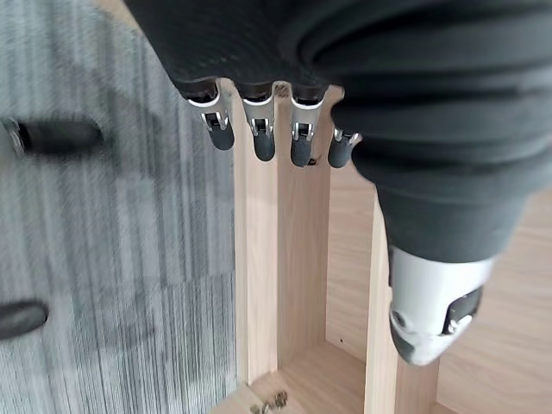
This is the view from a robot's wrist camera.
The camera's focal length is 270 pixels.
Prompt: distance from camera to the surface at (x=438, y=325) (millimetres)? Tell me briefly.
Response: Maybe 74 mm.

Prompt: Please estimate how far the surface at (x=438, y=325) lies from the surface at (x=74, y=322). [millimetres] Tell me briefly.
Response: Best guess: 672 mm.

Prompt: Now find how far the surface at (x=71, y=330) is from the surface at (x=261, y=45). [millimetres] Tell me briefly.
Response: Estimated: 679 mm.

